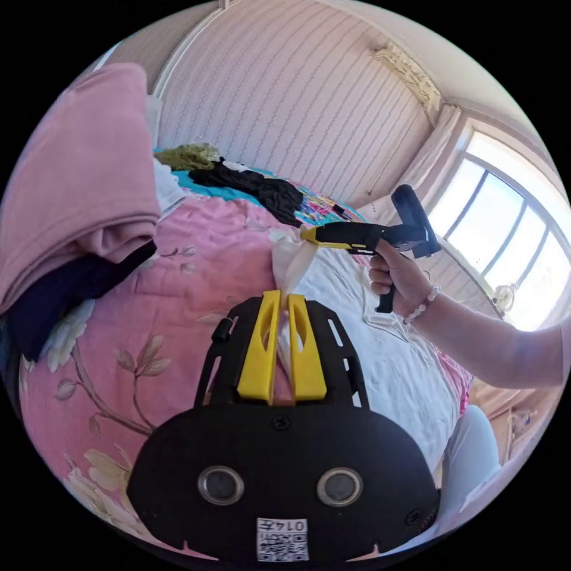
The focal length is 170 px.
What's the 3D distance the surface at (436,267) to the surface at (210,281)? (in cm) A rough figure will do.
184 centimeters.

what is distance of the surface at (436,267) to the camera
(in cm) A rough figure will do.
121 centimeters.

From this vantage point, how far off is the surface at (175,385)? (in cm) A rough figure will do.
11 centimeters.

